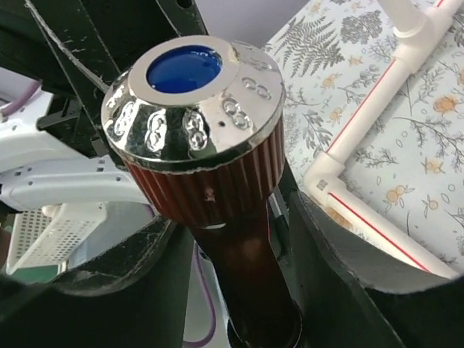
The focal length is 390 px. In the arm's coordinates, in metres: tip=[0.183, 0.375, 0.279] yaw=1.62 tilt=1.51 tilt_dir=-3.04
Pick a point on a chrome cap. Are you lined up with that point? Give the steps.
Chrome cap: pixel (167, 125)
Going straight down, the gripper lands at: (461, 314)
Error right in the picture ≈ 0.038 m, after correcting for the viewing angle (in raw pixels, the point is left of the landing spot)
Error up in the picture ≈ -0.022 m, after correcting for the viewing angle (in raw pixels, the point is above the landing spot)
Picture right, in the arm's axes = (cos(yaw), sin(yaw)) = (cos(1.62), sin(1.62)) = (-0.049, 0.999)
Picture up, in the arm's axes = (-sin(yaw), cos(yaw)) = (-0.999, -0.049)
Move = error right × picture right + error up × picture up = 0.038 × (-0.049, 0.999) + (-0.022) × (-0.999, -0.049) = (0.020, 0.039) m
Goal = tip + move = (0.183, 0.375) + (0.020, 0.039) = (0.203, 0.414) m
Length of the move = √(0.020² + 0.039²) = 0.044 m
Lined up (within 0.02 m)? 0.044 ≥ 0.02, so no
